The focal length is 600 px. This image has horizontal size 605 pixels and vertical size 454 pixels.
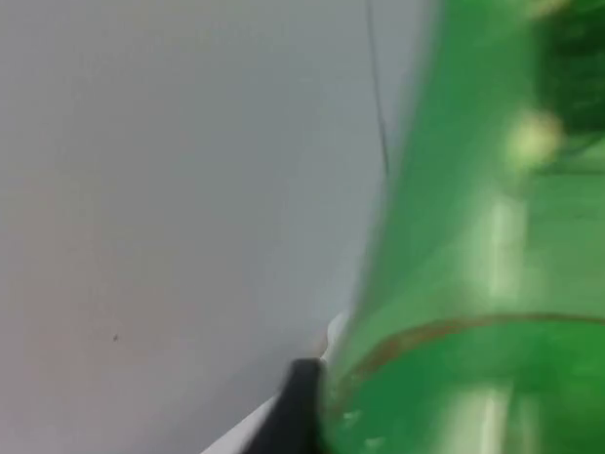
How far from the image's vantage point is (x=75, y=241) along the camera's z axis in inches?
11.46

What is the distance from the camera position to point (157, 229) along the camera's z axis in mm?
328

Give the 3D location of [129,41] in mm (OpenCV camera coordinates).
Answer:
(-85, -91, 300)

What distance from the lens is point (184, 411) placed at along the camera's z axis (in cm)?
36.1

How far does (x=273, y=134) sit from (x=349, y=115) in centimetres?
8.5

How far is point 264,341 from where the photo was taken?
0.413 meters

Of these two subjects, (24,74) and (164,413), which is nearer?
(24,74)

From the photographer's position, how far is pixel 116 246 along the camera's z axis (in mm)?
309

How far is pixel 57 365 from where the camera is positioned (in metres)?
0.291

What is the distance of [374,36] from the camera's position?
0.456 metres

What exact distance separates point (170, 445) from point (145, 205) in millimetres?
144

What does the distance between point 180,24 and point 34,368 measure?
18.7cm

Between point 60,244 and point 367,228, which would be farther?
point 367,228

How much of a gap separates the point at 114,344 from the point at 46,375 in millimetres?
38

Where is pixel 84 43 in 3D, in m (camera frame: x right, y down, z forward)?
(-0.101, -0.085, 0.282)

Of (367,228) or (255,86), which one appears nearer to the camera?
(255,86)

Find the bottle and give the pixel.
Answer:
(480, 284)

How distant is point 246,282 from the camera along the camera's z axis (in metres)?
0.390
